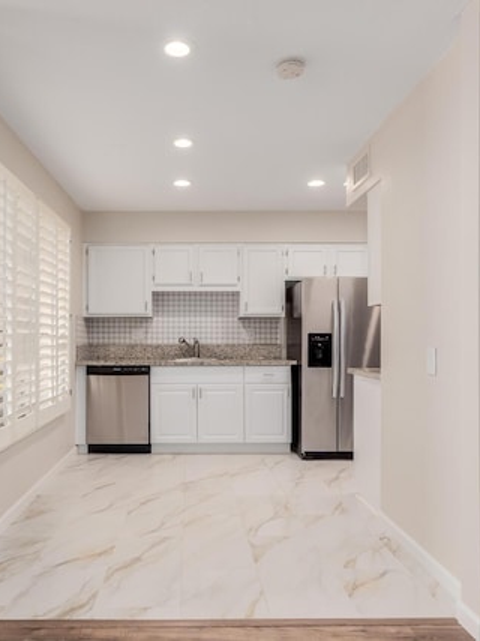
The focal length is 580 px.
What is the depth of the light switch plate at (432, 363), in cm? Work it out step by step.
Opposite edges: (431, 346), (431, 376)
Actual size ~ 13.5 cm
Apparent size = 376 - 346 = 30 px
Depth = focal length * actual size / apparent size = 580 * 13.5 / 30 = 261.0 cm
